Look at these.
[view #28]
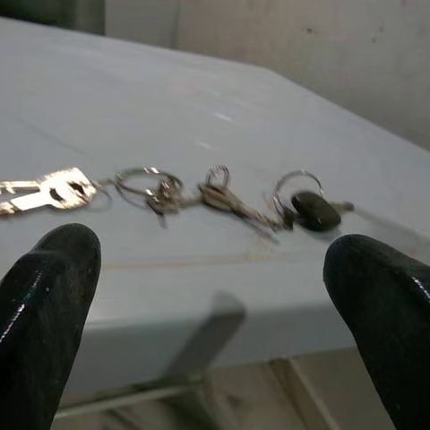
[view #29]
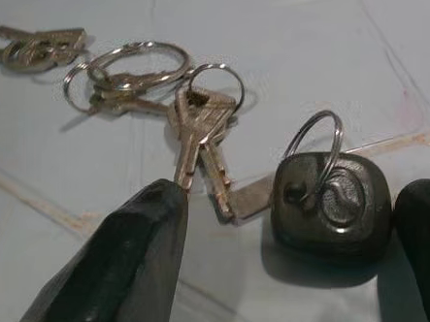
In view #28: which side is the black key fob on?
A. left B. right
B
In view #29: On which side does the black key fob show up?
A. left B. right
B
